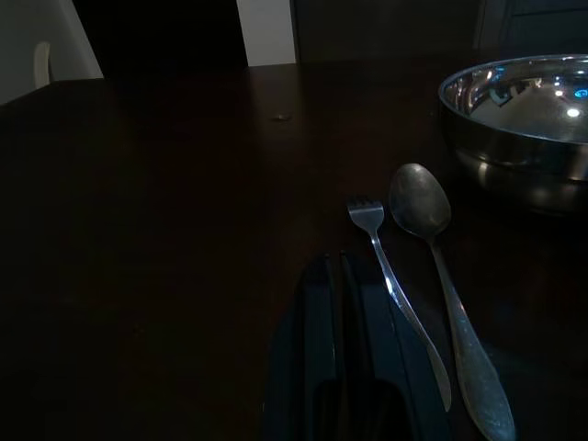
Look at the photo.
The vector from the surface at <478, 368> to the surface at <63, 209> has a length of 0.330 metres.
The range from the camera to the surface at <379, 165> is 0.320 metres.
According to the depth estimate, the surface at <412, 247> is 0.232 metres from the camera.
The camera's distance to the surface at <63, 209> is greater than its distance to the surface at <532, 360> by 0.155 metres.
